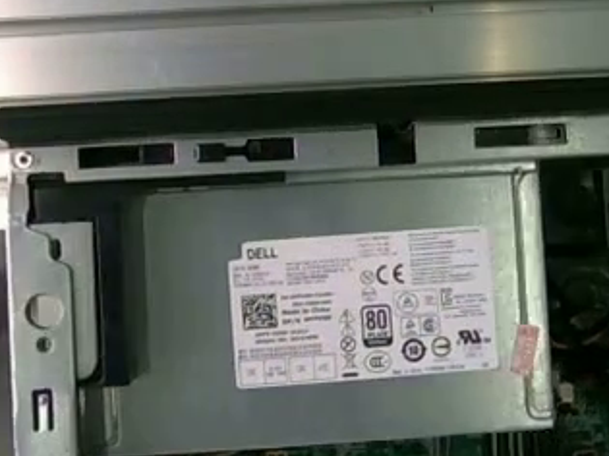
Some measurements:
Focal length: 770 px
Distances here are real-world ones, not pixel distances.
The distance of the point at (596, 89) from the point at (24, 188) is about 16 centimeters.
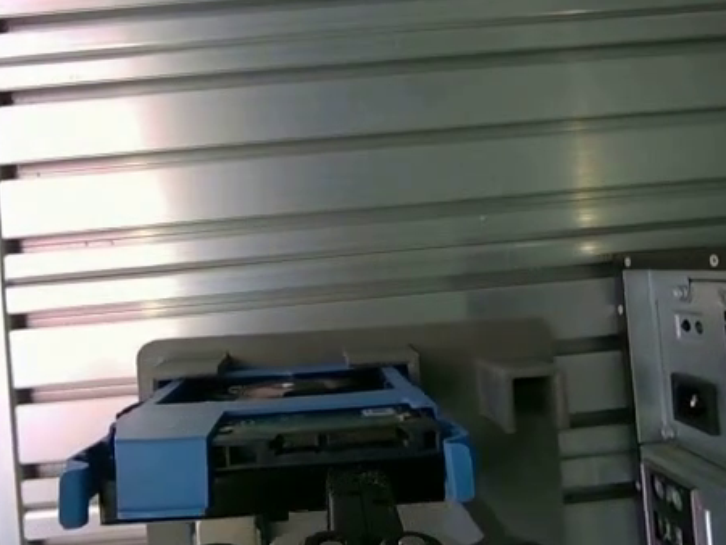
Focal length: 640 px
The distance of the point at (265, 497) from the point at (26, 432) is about 21 centimeters.
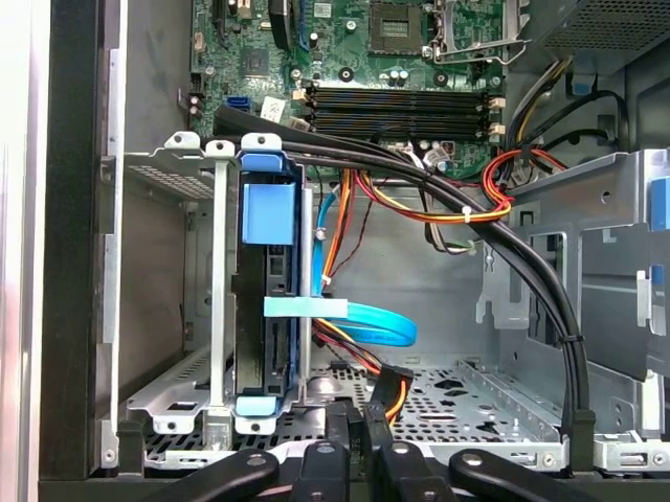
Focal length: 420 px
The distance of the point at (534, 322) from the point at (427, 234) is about 12 centimeters.
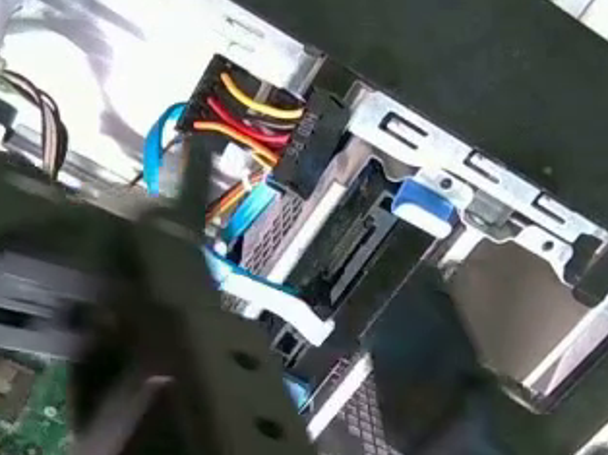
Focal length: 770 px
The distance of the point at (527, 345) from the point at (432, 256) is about 5 centimeters.
